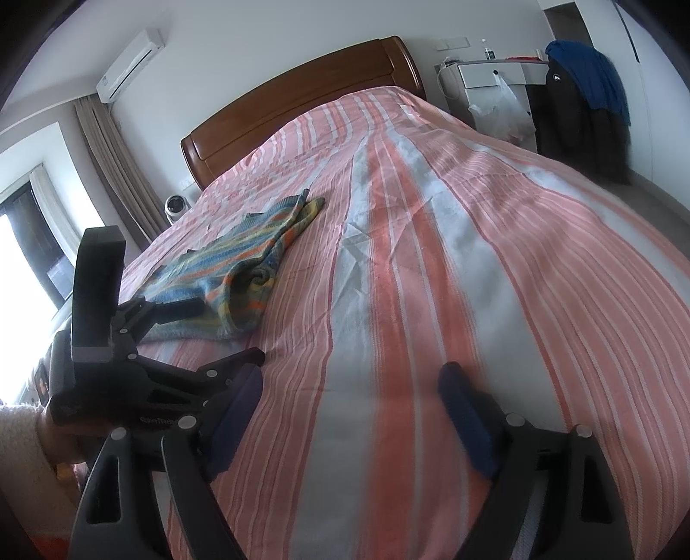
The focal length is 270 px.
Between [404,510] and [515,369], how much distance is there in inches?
2.67

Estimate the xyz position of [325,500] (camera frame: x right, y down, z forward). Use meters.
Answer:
(-0.008, 0.080, 0.079)

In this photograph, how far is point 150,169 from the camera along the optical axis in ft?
6.200

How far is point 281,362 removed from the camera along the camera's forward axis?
147mm

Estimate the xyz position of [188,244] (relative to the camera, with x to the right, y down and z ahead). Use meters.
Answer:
(-0.387, -0.118, 0.564)

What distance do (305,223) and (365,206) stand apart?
71 mm

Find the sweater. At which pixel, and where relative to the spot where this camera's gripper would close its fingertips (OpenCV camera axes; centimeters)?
(242, 263), offset (-9.2, -6.2, 8.9)

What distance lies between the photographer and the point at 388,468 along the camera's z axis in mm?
82

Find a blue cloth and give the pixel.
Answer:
(591, 82)

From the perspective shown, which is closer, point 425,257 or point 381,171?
point 425,257

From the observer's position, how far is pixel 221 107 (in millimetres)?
1562

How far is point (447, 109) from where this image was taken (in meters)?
1.395

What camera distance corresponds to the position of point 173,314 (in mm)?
187

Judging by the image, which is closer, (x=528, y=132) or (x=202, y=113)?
(x=528, y=132)

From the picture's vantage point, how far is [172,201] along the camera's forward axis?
6.531ft

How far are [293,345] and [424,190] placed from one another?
0.185 meters

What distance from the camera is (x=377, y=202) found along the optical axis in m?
0.251

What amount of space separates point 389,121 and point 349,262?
45.12 inches

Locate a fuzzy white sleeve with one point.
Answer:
(22,452)
